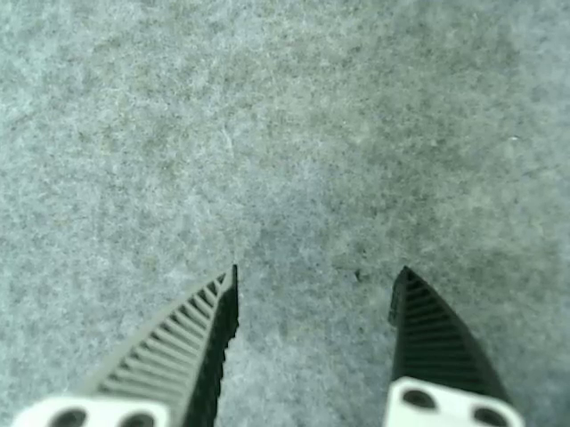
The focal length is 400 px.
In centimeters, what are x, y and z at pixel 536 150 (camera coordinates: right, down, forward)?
(9.1, -2.3, 14.6)

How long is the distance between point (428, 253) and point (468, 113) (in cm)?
5.3

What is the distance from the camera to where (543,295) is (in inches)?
5.62

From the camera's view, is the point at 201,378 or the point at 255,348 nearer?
the point at 201,378

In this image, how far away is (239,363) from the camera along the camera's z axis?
14.6 centimetres

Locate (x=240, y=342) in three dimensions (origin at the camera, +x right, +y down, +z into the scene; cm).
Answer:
(-1.6, 4.7, 14.6)

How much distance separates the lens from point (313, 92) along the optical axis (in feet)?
0.495

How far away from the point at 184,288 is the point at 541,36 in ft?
0.531

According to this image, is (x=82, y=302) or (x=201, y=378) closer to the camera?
(x=201, y=378)

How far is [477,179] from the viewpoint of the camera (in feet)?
0.480

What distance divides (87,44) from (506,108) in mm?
160

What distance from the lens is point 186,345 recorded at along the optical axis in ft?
0.304

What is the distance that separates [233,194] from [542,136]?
114 millimetres

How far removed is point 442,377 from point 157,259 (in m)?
0.105

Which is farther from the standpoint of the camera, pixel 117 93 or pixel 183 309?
pixel 117 93

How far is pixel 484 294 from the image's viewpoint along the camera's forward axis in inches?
5.66

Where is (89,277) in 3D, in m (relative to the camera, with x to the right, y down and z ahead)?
(-0.072, 0.024, 0.150)

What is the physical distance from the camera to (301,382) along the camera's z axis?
14.5 centimetres

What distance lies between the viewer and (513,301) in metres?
0.143

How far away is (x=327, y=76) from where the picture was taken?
0.151 meters

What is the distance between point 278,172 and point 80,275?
0.083 metres
